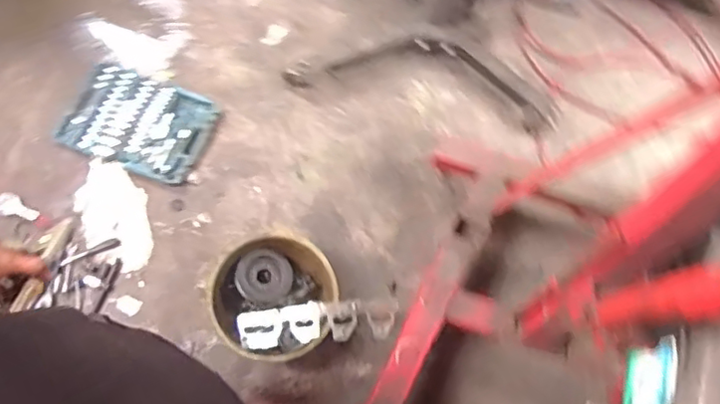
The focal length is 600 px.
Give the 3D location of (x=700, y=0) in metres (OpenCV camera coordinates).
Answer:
(1.057, -0.626, 1.840)

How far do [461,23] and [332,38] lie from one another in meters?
0.41

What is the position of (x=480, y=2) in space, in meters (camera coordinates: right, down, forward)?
(0.372, -0.617, 1.831)

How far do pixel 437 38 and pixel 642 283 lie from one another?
106.0 cm

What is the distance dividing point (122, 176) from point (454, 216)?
913 mm

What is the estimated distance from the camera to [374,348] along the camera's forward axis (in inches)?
60.20

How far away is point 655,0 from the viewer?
189.9 cm

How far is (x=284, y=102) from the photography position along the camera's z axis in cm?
178.9

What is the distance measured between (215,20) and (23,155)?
0.68 m

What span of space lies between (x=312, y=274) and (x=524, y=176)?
590 millimetres

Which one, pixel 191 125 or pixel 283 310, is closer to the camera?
pixel 283 310

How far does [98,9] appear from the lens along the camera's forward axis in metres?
1.82

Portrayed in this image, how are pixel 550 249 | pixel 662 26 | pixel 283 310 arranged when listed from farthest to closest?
pixel 662 26 > pixel 550 249 > pixel 283 310

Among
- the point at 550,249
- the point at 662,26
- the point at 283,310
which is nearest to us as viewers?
the point at 283,310

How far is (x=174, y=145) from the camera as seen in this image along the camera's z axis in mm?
1663

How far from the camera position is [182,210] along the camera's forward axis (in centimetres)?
162.9

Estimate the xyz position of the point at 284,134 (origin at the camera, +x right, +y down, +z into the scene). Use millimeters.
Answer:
(-221, -196, 1733)

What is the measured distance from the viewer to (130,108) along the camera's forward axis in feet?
5.59

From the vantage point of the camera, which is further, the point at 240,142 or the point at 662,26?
the point at 662,26

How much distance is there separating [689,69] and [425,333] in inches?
49.50

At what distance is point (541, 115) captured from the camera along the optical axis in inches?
67.45

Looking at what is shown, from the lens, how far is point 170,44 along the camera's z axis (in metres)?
1.83
